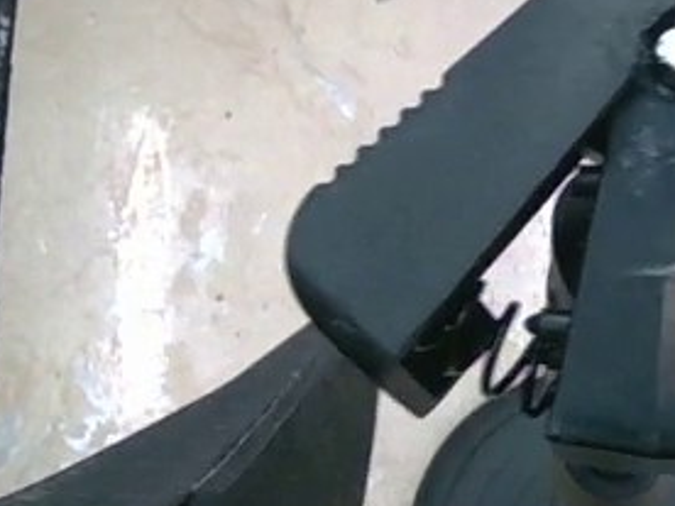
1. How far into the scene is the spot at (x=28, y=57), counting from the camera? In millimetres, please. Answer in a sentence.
The depth of the spot at (x=28, y=57) is 417 millimetres.
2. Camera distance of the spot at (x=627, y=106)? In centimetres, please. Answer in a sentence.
The spot at (x=627, y=106) lies at roughly 8.5 centimetres from the camera.
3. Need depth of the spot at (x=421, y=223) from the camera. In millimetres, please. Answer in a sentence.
The range from the camera to the spot at (x=421, y=223) is 82 millimetres.
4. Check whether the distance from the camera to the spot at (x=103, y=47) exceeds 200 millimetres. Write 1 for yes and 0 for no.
1
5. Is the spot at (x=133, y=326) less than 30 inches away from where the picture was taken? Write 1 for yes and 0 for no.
1
